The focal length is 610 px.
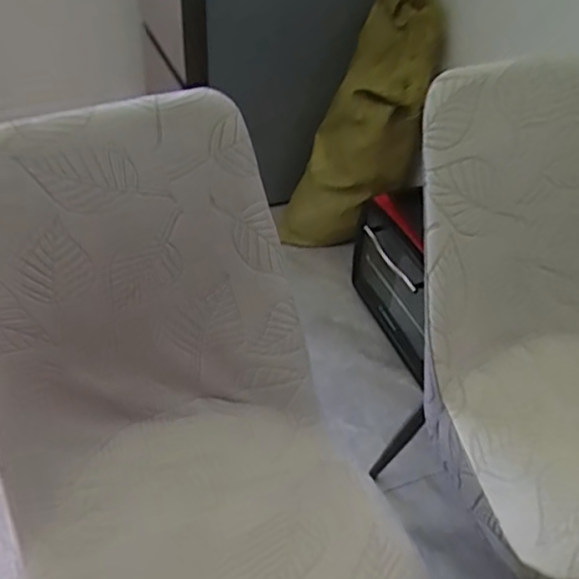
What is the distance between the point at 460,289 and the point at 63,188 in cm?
56.8

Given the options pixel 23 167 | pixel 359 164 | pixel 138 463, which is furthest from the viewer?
pixel 359 164

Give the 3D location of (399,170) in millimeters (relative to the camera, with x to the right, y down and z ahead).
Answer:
(310, -337, 1734)

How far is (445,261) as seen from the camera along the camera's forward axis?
2.933ft

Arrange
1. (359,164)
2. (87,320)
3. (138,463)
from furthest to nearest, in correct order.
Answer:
(359,164) > (138,463) > (87,320)

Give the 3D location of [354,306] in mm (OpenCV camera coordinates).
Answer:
(176, 45, 1664)

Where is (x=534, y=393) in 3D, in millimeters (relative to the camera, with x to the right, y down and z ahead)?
(350, 148, 902)

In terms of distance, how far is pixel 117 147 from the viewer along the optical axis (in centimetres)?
68.8

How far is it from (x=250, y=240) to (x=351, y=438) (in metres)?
0.749

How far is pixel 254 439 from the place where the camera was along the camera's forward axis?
0.858 meters

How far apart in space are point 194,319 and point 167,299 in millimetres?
49

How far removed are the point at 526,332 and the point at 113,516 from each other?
62.2 cm

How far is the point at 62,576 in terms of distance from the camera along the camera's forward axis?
2.356ft

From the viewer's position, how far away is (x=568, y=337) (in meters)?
0.912

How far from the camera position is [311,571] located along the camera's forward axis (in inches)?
29.31

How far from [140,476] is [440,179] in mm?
570

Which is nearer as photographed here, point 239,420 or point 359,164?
point 239,420

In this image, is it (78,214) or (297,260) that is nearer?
(78,214)

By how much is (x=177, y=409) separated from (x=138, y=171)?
338 millimetres

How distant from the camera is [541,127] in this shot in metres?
0.886

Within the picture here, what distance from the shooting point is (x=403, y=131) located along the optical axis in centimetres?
166.9

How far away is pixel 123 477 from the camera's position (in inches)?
31.65

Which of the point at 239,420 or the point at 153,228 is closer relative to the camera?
the point at 153,228
